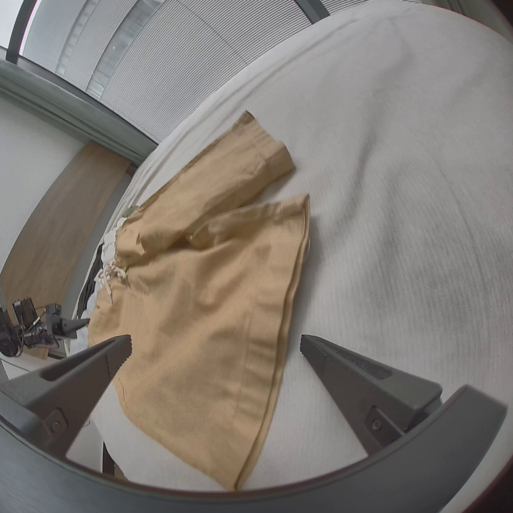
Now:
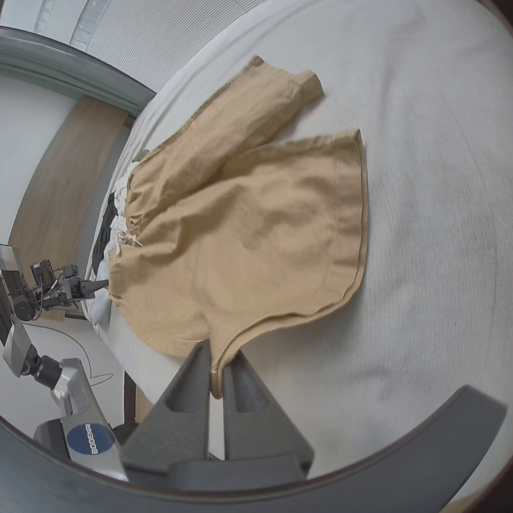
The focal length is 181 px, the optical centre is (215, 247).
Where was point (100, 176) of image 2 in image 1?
[97, 221]
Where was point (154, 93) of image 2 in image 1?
[156, 145]
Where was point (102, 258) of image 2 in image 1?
[86, 305]
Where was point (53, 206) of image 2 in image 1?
[48, 245]
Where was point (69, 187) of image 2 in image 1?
[66, 229]
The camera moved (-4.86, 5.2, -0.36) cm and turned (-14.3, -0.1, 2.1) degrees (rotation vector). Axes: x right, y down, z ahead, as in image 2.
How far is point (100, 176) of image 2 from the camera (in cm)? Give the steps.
In image 1: (97, 221)
Lens distortion: too large to triangulate
Depth ≈ 100.4 cm
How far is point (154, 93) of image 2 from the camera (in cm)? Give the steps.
In image 1: (156, 145)
Lens distortion: too large to triangulate
Depth ≈ 101.0 cm
